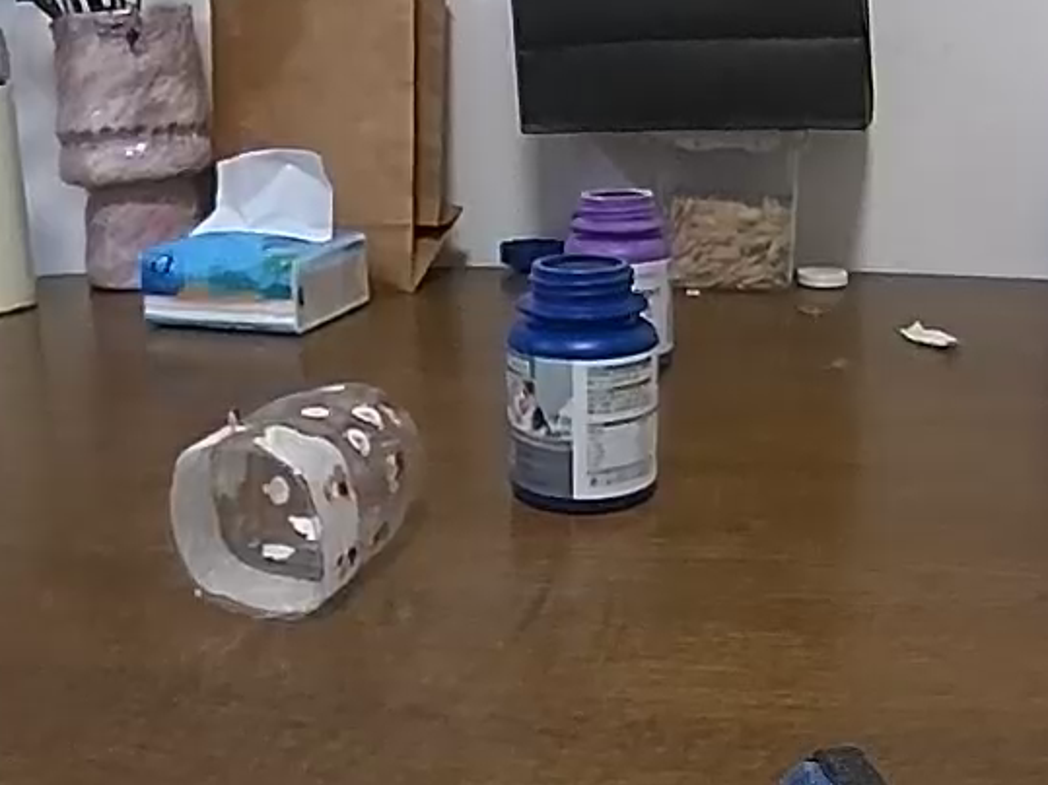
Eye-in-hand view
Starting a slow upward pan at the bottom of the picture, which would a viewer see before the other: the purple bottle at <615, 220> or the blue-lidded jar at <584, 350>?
the blue-lidded jar
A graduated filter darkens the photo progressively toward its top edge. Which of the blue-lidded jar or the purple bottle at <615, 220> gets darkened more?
the purple bottle
